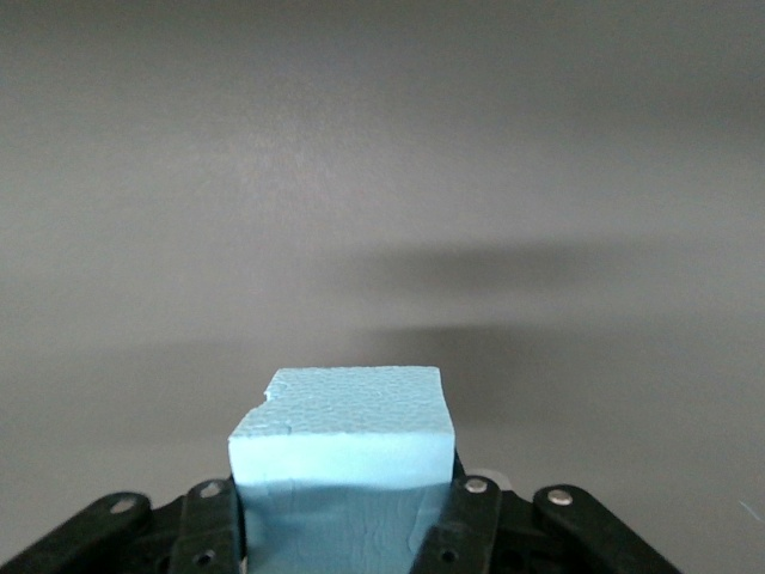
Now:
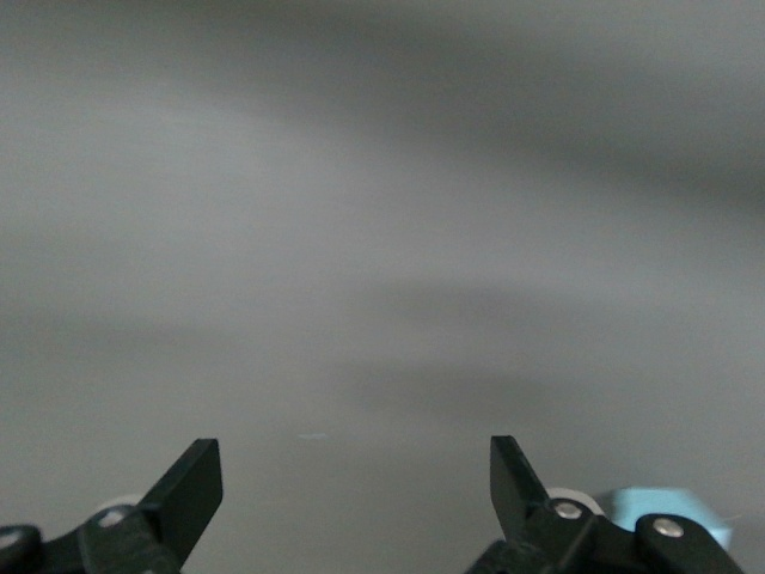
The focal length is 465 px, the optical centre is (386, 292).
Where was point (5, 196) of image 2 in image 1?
[349, 290]
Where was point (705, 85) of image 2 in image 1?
out of view
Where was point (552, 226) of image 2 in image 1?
out of view
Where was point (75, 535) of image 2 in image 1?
on the gripper
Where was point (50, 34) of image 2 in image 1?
[396, 75]
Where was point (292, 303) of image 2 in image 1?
[715, 358]
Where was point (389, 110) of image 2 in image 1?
out of view
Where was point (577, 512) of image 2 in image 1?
on the gripper
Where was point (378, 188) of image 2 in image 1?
out of view
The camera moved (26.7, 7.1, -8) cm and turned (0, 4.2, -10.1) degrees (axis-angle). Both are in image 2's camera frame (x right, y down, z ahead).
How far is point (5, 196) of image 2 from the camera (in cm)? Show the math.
In image 1: (349, 290)
Lens distortion: small
Without the rotation = (349, 290) rotated by (0, -4.2, 10.1) degrees = (316, 280)
Shift in x = 316 − 5 = 311 px
Pixels from centre = 316 − 386 = -70 px
Depth = (focal length × move right − pixels from centre × move ahead) / shift = (465 × 26.7 − (-70) × (-8)) / 311 = (12415.5 − 560) / 311 = 11855.5 / 311 = 38.1 cm
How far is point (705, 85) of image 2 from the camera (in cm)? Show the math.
In image 1: out of view, so can't triangulate
Depth ≈ 37.6 cm
